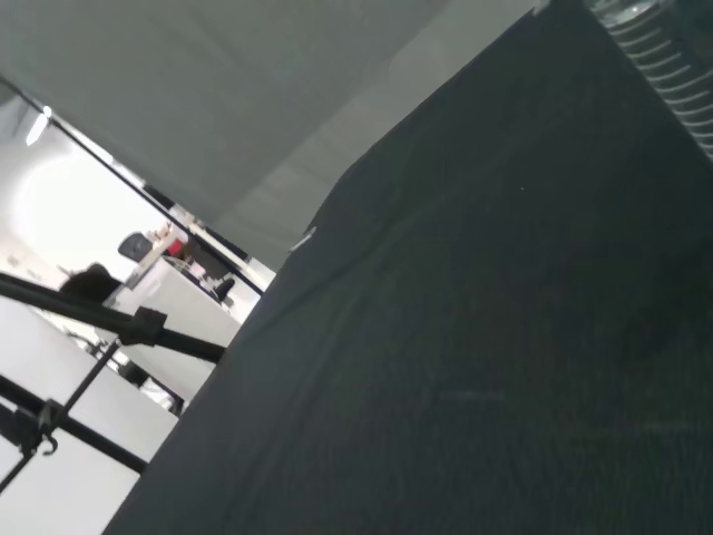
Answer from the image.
depth to the point at <538, 122>: 42.3 centimeters
farther from lens, the point at <369, 178> or the point at <331, 88>: The point at <331, 88>
camera depth of the point at <117, 231>: 618.9 centimeters
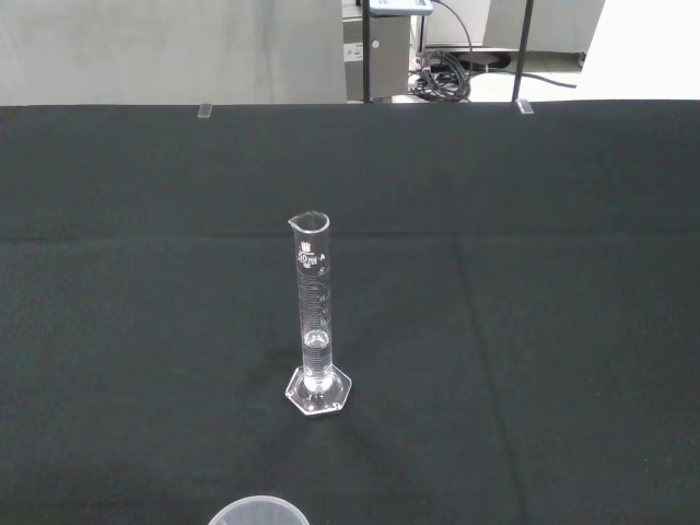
depth to the cylinder at <315, 317>: 54.6 centimeters
farther from lens, the point at <676, 58> or the point at <12, 426>: The point at <676, 58>
camera depth of the point at <426, 161>: 93.5 centimeters
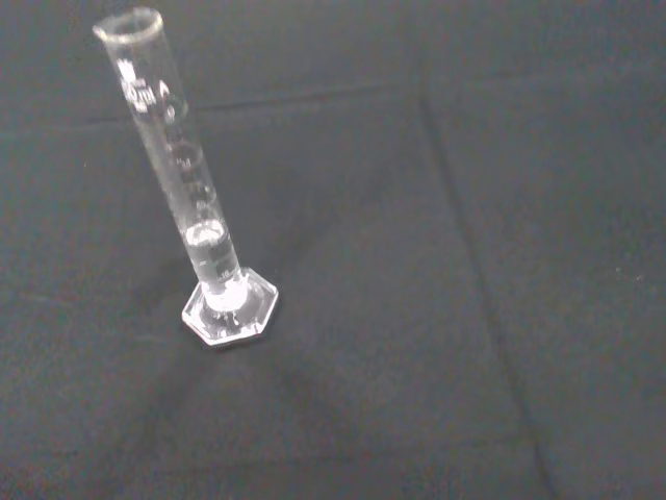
depth to the point at <67, 91>: 62.5 centimeters
farther from lens, the cylinder at <185, 208> or the point at <82, 261>: The point at <82, 261>
camera depth of the point at <263, 384>: 37.3 centimeters
